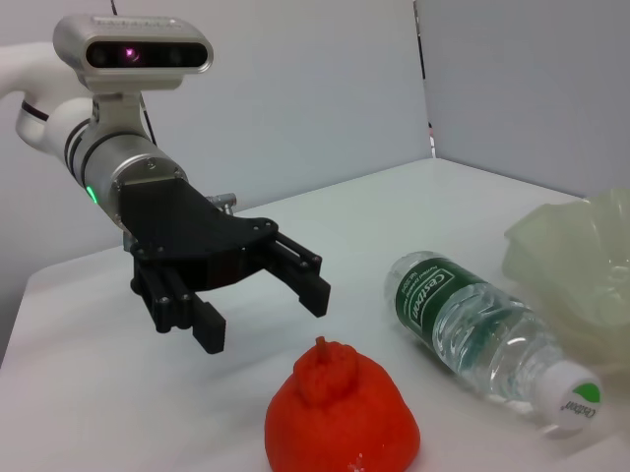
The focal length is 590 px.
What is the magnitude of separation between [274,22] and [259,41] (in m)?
0.032

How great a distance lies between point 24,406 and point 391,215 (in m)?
0.427

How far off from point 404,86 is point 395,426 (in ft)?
2.165

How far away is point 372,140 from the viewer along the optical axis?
88.7 centimetres

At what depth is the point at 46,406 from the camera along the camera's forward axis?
454 millimetres

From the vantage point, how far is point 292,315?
51.7 cm

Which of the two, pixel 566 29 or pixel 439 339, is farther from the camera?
pixel 566 29

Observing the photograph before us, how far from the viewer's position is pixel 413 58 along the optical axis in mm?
875

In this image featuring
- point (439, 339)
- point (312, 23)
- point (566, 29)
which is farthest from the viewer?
point (312, 23)

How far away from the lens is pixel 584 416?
307mm

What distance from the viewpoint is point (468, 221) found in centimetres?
64.5

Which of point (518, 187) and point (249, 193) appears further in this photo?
point (249, 193)

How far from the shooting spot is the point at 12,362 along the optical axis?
0.532m

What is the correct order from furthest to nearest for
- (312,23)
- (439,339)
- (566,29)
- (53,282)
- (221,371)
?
(312,23), (53,282), (566,29), (221,371), (439,339)

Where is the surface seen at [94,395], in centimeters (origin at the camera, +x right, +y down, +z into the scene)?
(-17.1, 12.0, 45.5)

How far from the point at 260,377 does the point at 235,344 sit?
2.35 inches

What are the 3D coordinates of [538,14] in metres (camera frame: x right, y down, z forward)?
(0.226, -0.233, 0.627)

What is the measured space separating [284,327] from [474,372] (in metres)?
0.188

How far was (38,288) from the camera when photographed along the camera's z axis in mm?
696

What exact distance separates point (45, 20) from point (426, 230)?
49.9 centimetres

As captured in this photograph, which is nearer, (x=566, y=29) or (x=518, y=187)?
(x=566, y=29)

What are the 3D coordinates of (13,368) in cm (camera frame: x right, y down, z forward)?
(-26.7, 11.4, 52.1)

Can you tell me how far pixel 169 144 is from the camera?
2.571ft
